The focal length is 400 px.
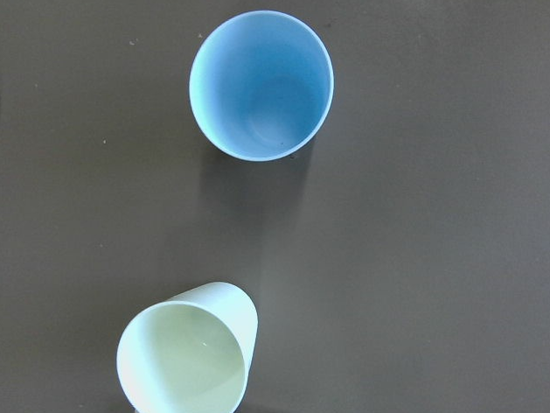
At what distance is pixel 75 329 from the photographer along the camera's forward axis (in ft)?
1.082

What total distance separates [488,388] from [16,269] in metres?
0.375

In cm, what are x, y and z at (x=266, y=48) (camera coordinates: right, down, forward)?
(-0.5, -9.5, 24.2)

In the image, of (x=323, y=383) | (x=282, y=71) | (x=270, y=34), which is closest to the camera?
(x=270, y=34)

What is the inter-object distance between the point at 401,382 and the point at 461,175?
154 mm

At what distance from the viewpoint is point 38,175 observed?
12.82 inches

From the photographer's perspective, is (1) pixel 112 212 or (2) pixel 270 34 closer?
(2) pixel 270 34

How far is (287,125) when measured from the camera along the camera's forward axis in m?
0.291

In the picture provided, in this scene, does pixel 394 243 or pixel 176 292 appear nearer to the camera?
pixel 394 243

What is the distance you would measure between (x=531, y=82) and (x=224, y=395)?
11.13 inches

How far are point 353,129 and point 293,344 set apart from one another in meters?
0.163

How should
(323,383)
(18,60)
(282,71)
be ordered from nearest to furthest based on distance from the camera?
(282,71) < (323,383) < (18,60)

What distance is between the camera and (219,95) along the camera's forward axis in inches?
9.90

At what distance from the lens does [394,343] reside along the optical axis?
0.291 metres

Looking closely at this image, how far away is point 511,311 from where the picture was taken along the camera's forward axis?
27.7 centimetres

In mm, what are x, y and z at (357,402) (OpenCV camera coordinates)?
(61, 145, 298)

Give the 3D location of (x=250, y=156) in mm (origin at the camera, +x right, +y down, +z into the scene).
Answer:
(-13, -27, 219)

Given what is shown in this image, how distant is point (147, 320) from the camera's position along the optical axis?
0.797 ft

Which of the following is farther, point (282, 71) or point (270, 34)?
point (282, 71)

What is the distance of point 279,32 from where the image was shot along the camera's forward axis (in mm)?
221

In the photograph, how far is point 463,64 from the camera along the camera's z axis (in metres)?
0.271

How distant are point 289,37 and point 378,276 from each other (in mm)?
172

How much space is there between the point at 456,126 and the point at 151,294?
0.256 m
